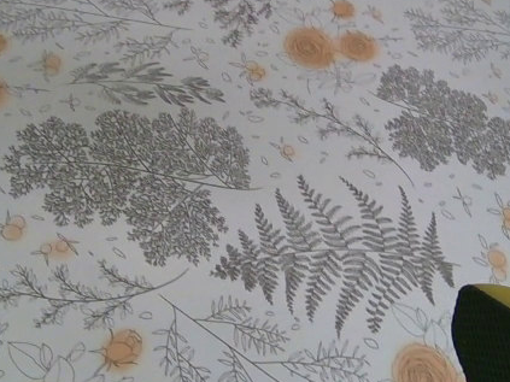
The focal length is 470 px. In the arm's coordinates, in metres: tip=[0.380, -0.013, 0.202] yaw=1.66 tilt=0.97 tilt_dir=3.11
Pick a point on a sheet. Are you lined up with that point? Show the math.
Sheet: at (222, 139)
Spot straight below the gripper: (163, 364)
Error right in the image ≈ 0.034 m
Error up in the image ≈ 0.141 m
Image right, in the arm's axes = (cos(yaw), sin(yaw)) = (cos(1.66), sin(1.66)) = (-0.089, 0.996)
Image up, in the arm's axes = (-sin(yaw), cos(yaw)) = (-0.996, -0.089)
Move = error right × image right + error up × image up = 0.034 × (-0.089, 0.996) + 0.141 × (-0.996, -0.089) = (-0.143, 0.021) m
Goal = tip + move = (0.380, -0.013) + (-0.143, 0.021) = (0.237, 0.008) m
Distance to move = √((-0.143)² + 0.021²) = 0.145 m
Lined up (within 0.02 m)? 0.145 ≥ 0.02, so no
